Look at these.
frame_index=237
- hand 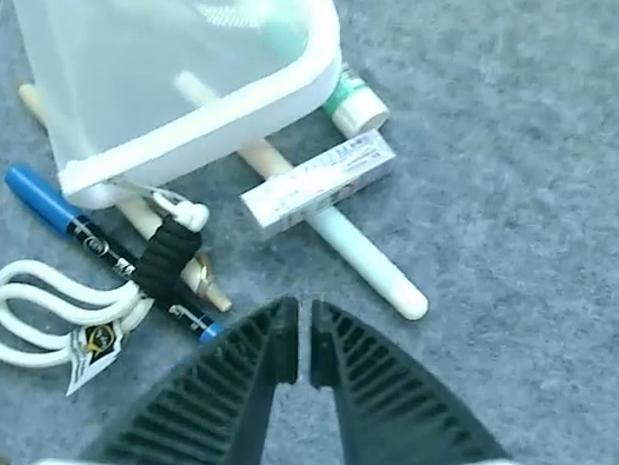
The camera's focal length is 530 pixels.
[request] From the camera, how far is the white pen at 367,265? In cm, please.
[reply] 20.2
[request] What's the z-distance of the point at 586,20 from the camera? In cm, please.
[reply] 20.2
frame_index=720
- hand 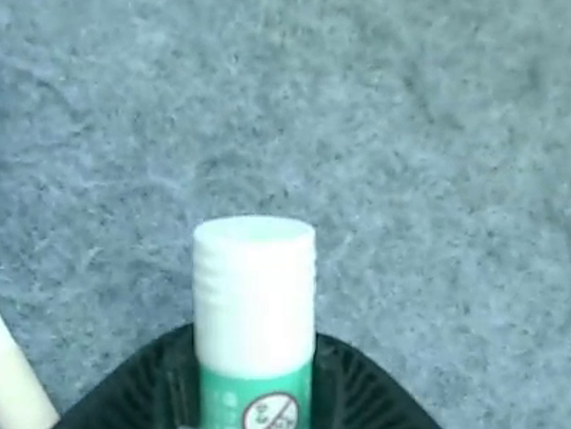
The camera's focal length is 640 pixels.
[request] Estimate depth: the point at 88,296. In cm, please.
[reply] 15.7
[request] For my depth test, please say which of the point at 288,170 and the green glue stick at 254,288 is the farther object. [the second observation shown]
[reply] point at 288,170
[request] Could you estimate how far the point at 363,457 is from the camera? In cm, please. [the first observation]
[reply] 8.2
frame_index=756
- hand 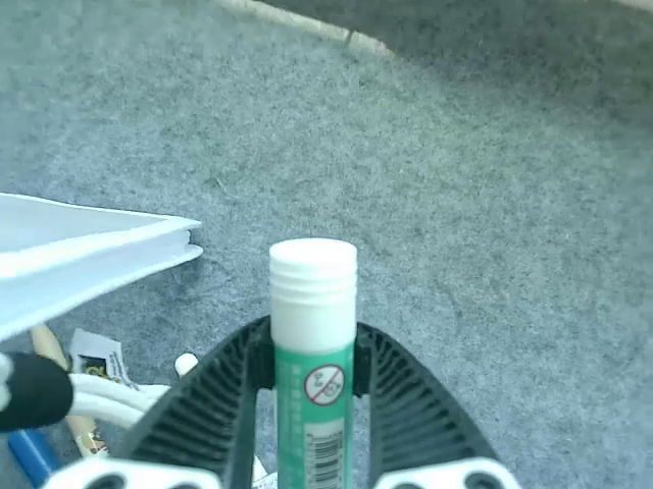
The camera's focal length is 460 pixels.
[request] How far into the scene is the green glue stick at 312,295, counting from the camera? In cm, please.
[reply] 11.1
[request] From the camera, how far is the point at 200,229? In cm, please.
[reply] 26.7
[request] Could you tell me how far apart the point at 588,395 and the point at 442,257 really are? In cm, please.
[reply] 10.3
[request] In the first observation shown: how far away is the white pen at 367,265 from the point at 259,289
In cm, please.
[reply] 4.8
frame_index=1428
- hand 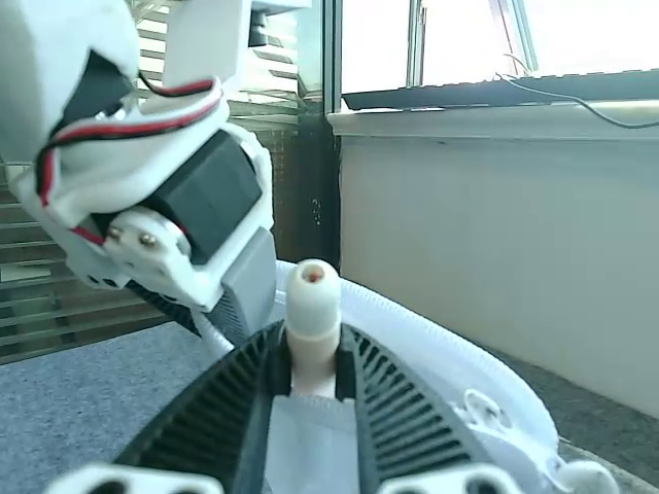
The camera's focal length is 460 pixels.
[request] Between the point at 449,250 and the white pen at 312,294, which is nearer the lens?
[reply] white pen at 312,294
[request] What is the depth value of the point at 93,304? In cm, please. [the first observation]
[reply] 23.4
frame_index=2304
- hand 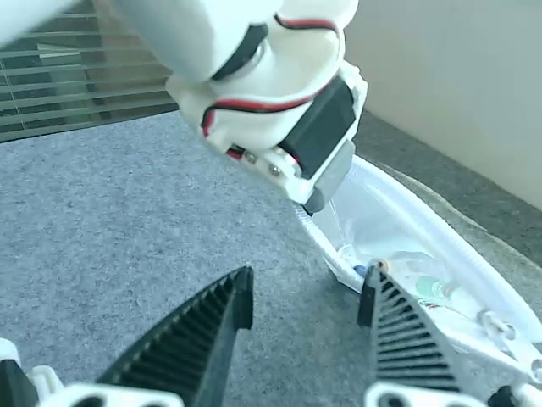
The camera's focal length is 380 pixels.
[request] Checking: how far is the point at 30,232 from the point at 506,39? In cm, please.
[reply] 55.7
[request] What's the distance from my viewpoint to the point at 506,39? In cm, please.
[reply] 44.2
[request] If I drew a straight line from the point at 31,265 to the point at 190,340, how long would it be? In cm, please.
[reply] 32.7
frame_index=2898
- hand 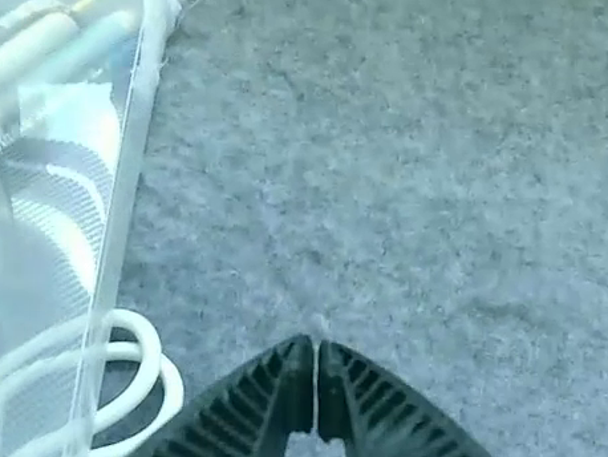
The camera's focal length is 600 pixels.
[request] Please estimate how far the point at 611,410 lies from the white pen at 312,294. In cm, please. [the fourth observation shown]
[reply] 41.1
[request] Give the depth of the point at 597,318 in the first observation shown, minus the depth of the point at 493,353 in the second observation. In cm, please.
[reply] 3.6
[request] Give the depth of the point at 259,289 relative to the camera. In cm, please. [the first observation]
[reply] 22.0
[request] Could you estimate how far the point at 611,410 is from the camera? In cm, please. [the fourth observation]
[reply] 41.2
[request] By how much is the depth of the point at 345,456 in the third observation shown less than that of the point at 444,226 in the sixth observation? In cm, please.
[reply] 11.3
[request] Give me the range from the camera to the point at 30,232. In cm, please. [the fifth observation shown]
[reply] 38.0
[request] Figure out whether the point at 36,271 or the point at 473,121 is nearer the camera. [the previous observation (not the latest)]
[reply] point at 36,271
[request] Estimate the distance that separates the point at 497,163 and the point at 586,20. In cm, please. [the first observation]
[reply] 6.6
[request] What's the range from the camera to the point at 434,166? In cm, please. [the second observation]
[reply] 15.6
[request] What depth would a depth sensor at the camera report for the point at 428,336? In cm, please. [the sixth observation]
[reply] 21.4
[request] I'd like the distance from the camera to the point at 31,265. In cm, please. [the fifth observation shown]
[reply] 34.8
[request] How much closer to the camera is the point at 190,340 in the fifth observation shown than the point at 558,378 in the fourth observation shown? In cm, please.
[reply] 36.9
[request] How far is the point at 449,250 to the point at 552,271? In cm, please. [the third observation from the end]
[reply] 13.0
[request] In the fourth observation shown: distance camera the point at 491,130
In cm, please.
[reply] 48.6
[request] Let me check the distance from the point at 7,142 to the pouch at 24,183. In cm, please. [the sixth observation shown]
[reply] 1.8
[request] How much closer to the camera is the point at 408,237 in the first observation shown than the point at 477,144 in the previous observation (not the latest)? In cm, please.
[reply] 29.8
